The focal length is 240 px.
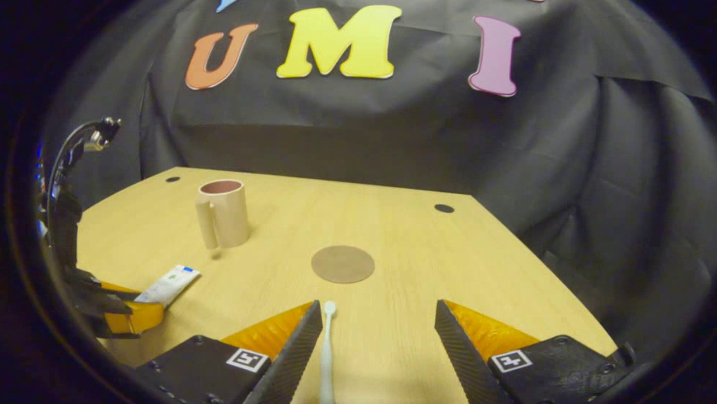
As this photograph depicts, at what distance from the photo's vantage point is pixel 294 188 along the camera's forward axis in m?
0.623

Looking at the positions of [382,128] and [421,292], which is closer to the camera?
[421,292]

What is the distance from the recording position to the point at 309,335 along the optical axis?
0.113m

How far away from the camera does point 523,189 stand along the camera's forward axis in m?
0.595

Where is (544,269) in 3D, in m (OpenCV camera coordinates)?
(0.333, 0.141, 0.307)

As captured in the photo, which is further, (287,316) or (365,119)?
(365,119)

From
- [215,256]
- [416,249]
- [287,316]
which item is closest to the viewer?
[287,316]

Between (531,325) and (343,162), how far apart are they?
0.640 m

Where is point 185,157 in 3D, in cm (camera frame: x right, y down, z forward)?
(-71.9, -20.3, 74.9)

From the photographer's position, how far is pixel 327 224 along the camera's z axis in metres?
0.440

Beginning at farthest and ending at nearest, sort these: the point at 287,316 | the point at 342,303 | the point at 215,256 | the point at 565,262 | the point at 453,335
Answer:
the point at 565,262
the point at 215,256
the point at 342,303
the point at 287,316
the point at 453,335

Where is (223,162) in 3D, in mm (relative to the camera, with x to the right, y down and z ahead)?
(-483, -154, 724)

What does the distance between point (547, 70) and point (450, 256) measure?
69.4cm

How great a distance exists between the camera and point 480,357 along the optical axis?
0.066m

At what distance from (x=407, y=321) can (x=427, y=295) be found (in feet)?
0.186

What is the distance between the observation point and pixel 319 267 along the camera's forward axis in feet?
1.012

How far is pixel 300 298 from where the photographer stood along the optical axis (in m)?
0.249

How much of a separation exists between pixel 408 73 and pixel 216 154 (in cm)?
70.0

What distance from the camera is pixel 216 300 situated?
21.9 cm

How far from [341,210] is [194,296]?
0.360m

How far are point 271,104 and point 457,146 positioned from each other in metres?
0.582

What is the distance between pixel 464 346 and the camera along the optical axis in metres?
0.079

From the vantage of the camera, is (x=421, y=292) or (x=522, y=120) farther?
(x=522, y=120)
